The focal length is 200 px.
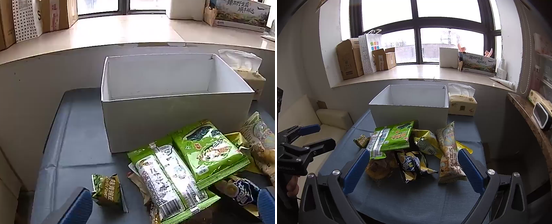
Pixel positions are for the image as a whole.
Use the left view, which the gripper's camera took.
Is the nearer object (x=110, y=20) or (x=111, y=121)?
(x=111, y=121)

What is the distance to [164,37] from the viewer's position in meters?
0.600

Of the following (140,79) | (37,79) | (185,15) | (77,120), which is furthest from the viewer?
(185,15)

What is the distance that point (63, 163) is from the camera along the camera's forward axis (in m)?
0.375

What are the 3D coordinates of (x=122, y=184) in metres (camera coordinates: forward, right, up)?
(0.333, -0.030, -0.125)

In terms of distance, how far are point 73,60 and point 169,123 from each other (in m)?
0.363

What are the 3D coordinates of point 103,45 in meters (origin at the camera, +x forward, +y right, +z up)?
(0.546, -0.101, 0.188)

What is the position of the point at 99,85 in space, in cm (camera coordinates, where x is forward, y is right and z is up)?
(61.4, -12.0, 8.4)

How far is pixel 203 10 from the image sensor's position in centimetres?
82.7

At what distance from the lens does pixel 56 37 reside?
26.76 inches

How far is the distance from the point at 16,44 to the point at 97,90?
0.462 meters

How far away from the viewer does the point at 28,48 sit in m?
0.613

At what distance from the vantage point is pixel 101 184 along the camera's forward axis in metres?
0.295

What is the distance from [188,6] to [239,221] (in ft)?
2.880

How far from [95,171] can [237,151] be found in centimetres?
24.9

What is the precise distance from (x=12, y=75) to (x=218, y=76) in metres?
0.625

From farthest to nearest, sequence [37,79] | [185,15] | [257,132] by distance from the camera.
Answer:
[185,15]
[37,79]
[257,132]

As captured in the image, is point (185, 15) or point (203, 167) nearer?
point (203, 167)

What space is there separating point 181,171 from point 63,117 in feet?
1.161

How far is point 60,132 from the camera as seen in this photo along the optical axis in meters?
0.453

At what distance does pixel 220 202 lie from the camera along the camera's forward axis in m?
0.260

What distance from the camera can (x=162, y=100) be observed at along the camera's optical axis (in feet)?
1.086
